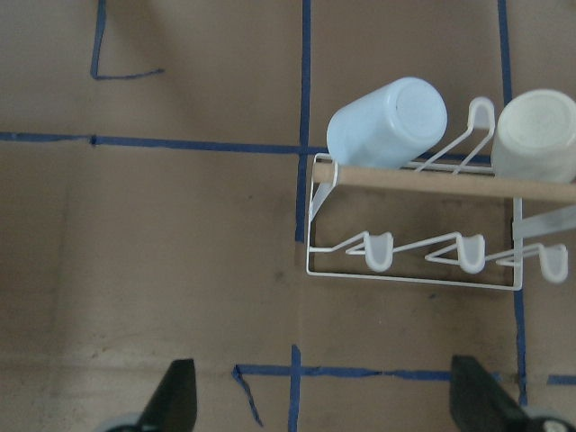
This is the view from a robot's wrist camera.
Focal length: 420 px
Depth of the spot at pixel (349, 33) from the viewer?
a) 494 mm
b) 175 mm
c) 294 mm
a

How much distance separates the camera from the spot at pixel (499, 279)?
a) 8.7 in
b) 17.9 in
b

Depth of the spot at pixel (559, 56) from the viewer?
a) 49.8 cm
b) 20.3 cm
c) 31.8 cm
a

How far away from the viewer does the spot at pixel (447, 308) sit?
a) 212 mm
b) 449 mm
b

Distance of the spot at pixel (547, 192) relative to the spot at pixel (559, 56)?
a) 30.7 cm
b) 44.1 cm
a

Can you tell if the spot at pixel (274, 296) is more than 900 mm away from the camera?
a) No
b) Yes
a

